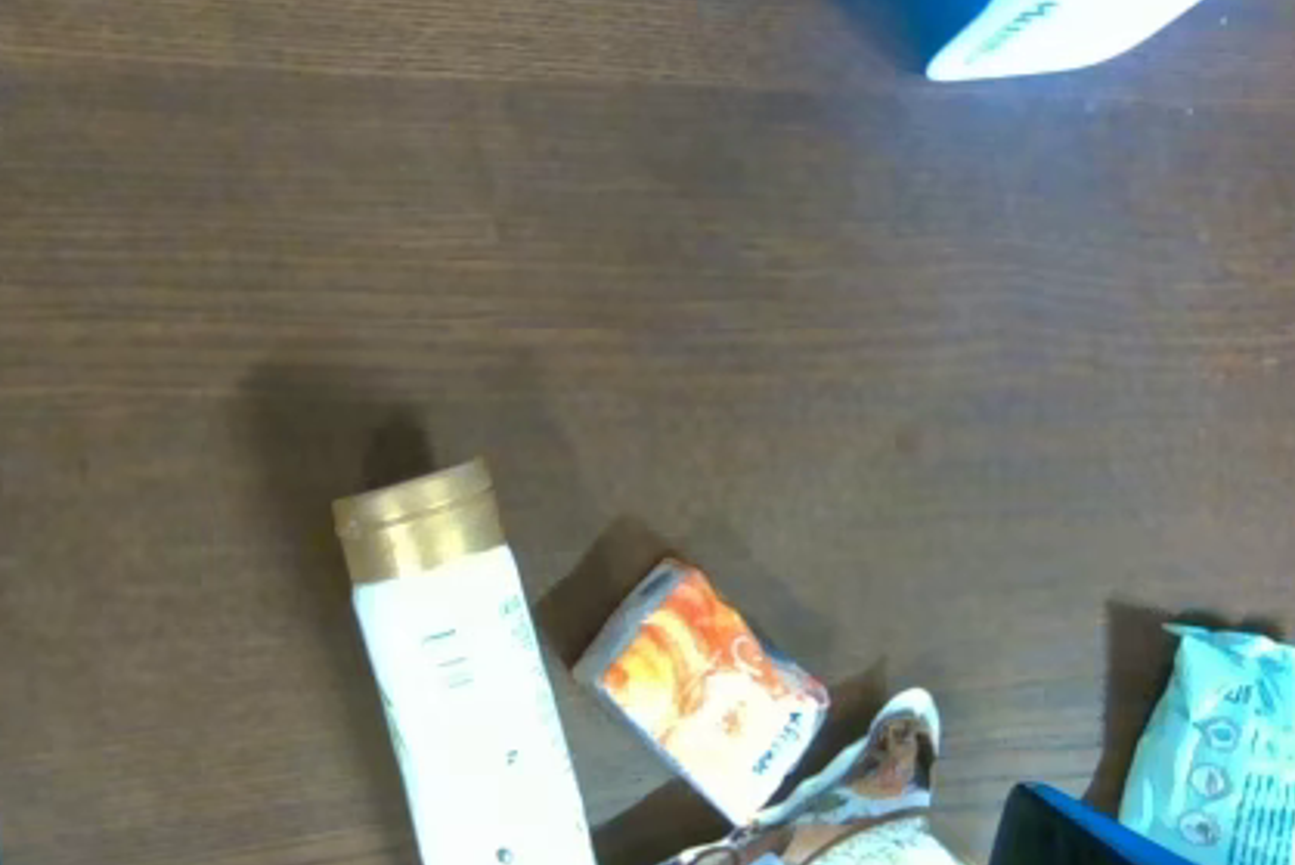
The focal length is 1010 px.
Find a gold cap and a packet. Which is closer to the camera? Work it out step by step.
Gold cap: at (419, 522), depth ≈ 28.6 cm
Packet: at (1219, 801), depth ≈ 37.3 cm
Depths: 28.6 < 37.3
Answer: gold cap
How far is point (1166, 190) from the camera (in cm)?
39.5
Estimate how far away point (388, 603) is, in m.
0.29
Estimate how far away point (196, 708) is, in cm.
31.5
